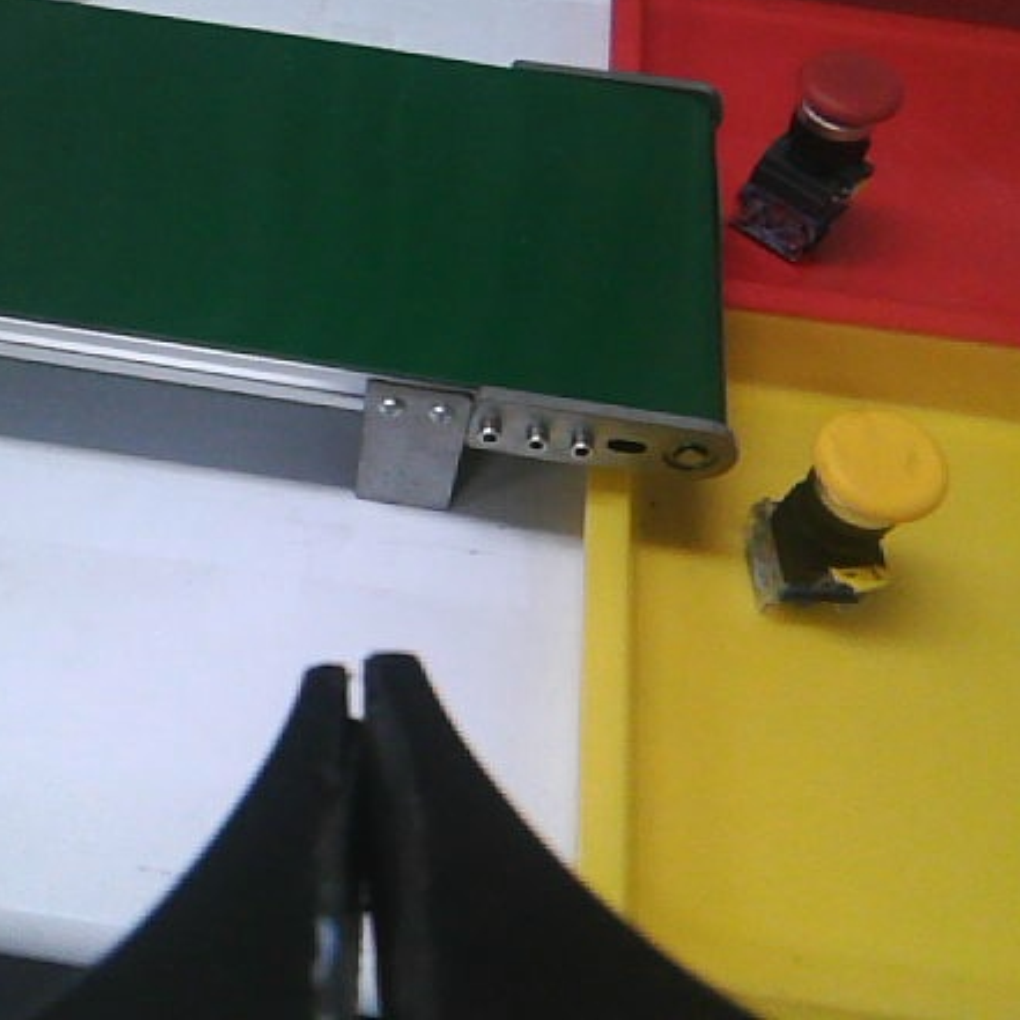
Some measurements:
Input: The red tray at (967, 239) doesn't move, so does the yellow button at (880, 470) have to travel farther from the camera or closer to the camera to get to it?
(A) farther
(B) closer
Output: A
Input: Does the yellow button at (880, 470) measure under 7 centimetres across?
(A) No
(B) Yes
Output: B
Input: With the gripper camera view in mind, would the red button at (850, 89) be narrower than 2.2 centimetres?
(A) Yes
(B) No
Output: B
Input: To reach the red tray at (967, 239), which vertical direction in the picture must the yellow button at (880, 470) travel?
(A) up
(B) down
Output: A
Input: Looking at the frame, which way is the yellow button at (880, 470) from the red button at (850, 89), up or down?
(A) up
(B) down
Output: B
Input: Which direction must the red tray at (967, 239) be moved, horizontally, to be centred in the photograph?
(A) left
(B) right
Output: A
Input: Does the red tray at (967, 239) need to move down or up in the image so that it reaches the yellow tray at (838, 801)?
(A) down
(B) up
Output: A
